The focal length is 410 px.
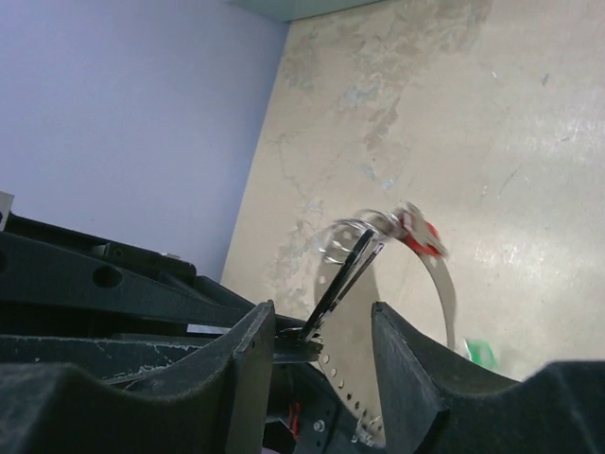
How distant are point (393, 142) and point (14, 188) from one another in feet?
1.680

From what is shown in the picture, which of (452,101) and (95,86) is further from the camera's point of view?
(95,86)

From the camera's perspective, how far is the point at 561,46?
0.353 meters

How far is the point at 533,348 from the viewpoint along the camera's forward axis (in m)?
0.328

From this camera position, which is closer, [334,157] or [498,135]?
[498,135]

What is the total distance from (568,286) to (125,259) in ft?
1.058

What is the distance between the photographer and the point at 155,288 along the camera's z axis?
0.153 m

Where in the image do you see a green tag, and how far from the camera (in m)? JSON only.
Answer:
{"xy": [480, 352], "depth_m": 0.361}

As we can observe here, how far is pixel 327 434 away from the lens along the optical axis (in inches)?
18.69

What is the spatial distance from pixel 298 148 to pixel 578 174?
15.64 inches

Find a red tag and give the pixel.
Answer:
[422, 236]

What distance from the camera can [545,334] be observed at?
0.322m

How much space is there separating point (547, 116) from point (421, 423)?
37.5cm

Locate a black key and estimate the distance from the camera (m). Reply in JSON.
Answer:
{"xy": [352, 274], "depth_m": 0.149}

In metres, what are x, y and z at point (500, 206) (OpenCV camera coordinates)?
(0.185, -0.019, 0.371)

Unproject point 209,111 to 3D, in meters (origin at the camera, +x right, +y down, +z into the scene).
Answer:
(-0.157, -0.196, 0.710)

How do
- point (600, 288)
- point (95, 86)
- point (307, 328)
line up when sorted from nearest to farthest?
point (307, 328), point (600, 288), point (95, 86)

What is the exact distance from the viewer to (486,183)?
387 mm

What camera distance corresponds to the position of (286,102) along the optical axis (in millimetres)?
686

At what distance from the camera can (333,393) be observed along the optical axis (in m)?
0.484
